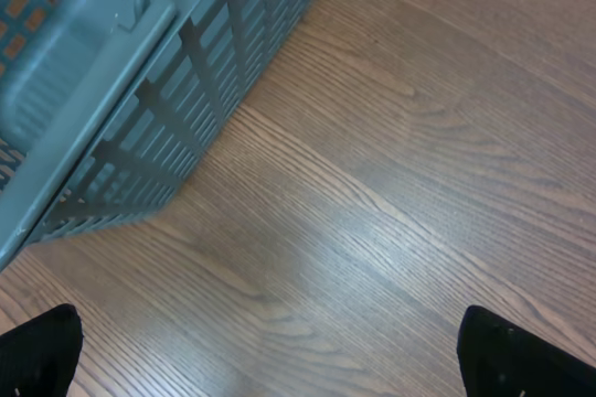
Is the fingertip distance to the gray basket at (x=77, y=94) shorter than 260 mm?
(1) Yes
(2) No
1
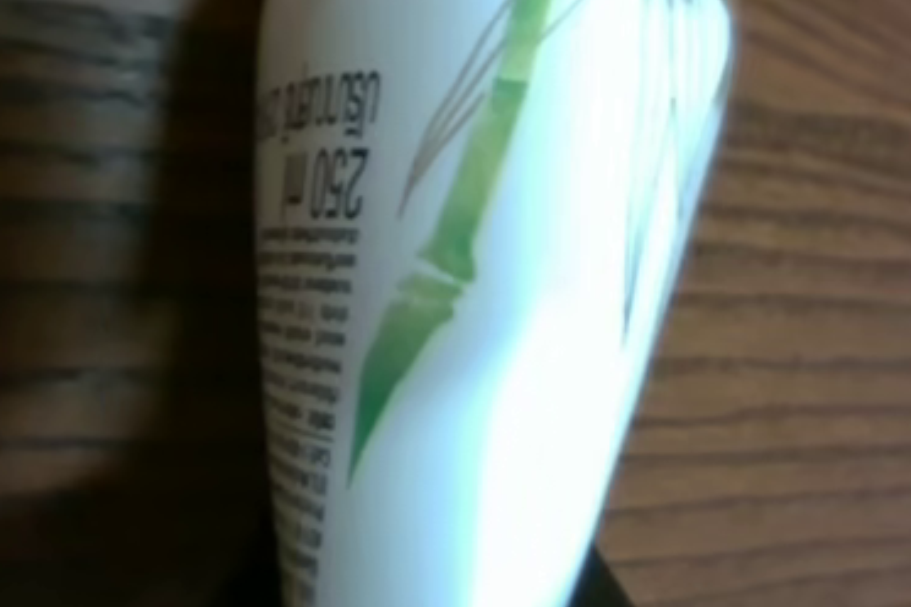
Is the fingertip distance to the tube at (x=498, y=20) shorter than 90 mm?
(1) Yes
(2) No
1
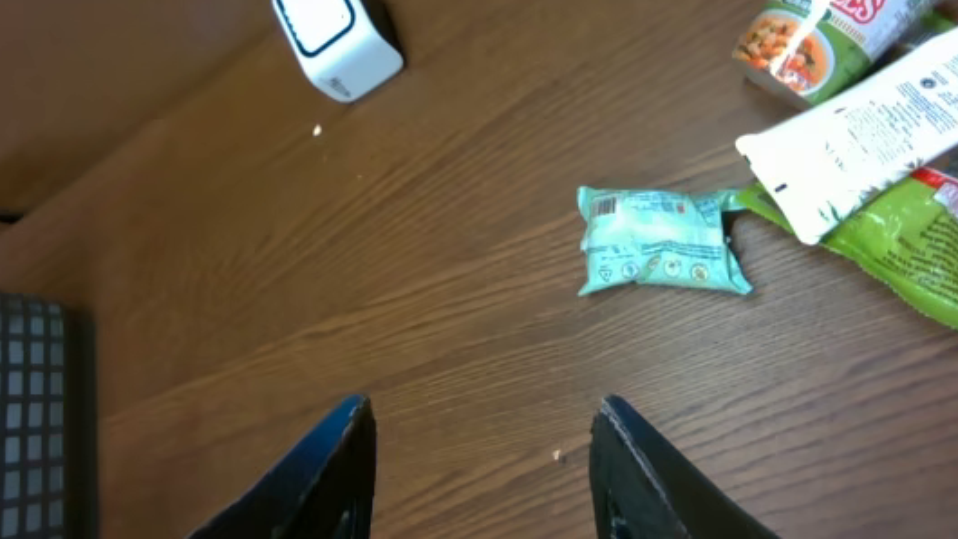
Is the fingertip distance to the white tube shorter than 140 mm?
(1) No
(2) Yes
1
